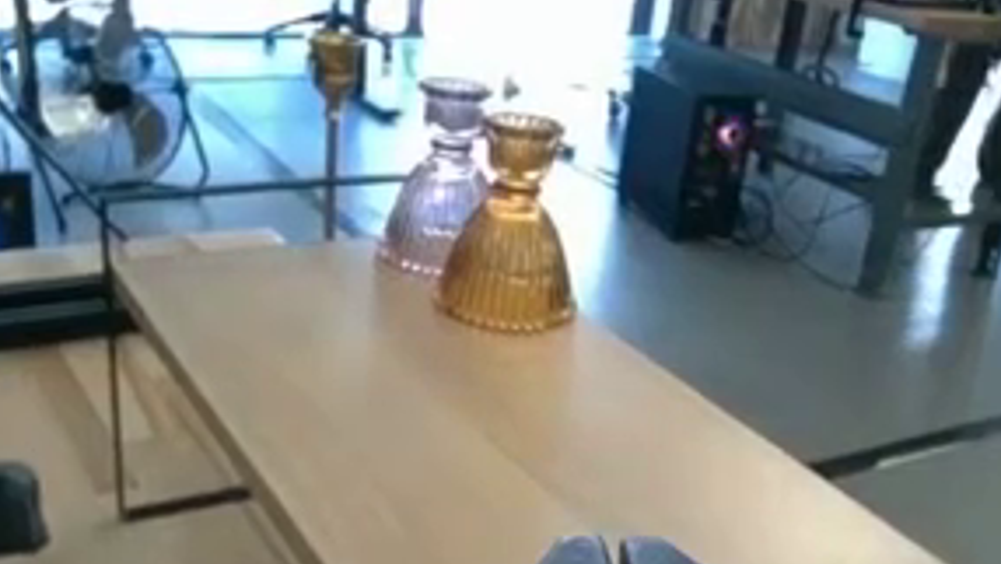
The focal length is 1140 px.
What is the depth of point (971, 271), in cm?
377.9
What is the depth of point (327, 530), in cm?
37.2
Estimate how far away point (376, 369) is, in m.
0.48
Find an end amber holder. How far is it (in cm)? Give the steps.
Position in the image: (509, 285)
Edge pixels: (505, 113), (505, 331)
Size in pixels = 331 − 113 = 218 px
Real size ≈ 9.9 cm
Depth = focal length × real size ÷ size in pixels = 1140 × 9.9 ÷ 218 = 51.8 cm
